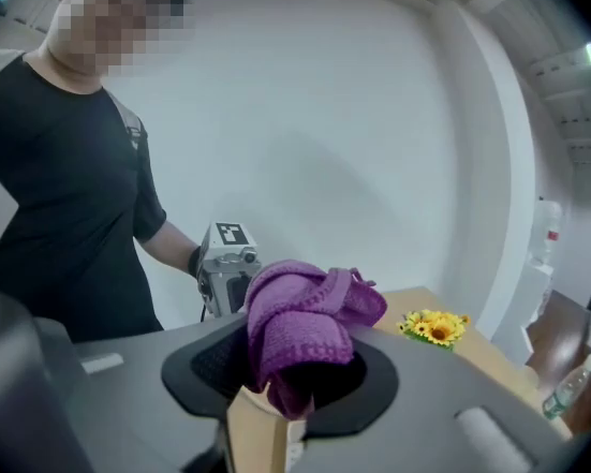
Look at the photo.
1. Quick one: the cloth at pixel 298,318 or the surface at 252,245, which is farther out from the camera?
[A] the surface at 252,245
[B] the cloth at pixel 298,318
[A] the surface at 252,245
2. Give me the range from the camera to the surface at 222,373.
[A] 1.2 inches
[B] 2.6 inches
[B] 2.6 inches
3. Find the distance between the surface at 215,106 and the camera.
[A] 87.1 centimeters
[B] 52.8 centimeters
[B] 52.8 centimeters
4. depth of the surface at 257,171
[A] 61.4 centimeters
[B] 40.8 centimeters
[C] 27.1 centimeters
[A] 61.4 centimeters
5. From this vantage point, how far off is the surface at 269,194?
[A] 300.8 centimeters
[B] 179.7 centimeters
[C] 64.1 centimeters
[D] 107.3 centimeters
[C] 64.1 centimeters
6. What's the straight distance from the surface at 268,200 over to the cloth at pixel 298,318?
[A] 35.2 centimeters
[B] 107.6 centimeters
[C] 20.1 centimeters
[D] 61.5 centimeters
[D] 61.5 centimeters
